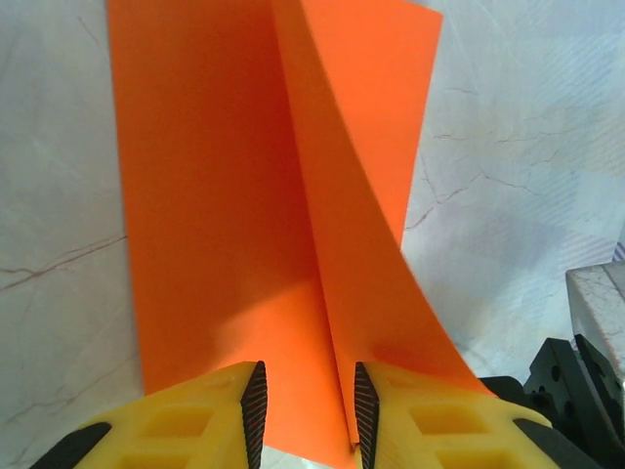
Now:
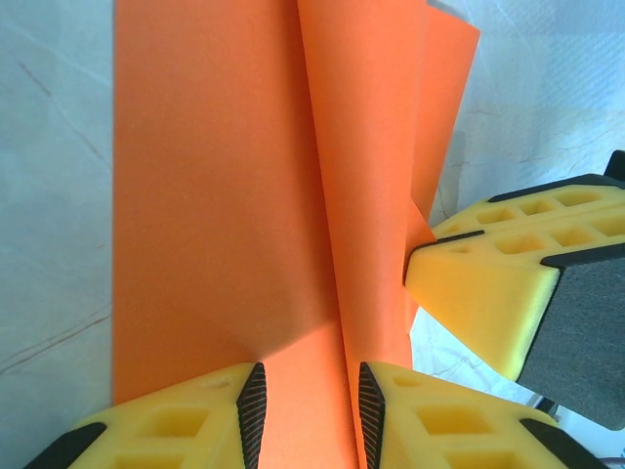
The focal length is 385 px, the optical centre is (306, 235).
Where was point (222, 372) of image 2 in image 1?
on the gripper
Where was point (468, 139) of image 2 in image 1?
[447, 113]
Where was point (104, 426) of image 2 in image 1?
on the gripper
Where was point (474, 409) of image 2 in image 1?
on the gripper
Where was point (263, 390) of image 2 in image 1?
on the gripper
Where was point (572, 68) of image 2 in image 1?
[549, 56]
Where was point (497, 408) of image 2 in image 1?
on the gripper
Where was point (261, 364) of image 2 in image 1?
on the gripper
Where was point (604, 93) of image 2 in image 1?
[585, 82]
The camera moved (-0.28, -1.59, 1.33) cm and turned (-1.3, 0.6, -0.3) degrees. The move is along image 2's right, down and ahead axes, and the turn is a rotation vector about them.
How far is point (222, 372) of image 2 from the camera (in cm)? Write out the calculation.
In image 1: it moves with the camera, so can't triangulate
Depth by eye ≈ 8.1 cm
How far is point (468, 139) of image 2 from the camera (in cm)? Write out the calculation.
In image 1: (447, 113)
Lens distortion: small
With the camera's turn undone = (447, 113) rotated by (1.3, -0.6, 0.3) degrees = (444, 105)
Parallax in y = 105 - 139 = -34 px
Pixels from centre = 105 - 235 = -130 px
Depth = (focal length × move down - pixels from centre × move ahead) / parallax = (385 × (-1.59) - (-130) × 1.33) / (-34) = (-612.15 - (-172.9)) / (-34) = -439.25 / (-34) = 12.9 cm
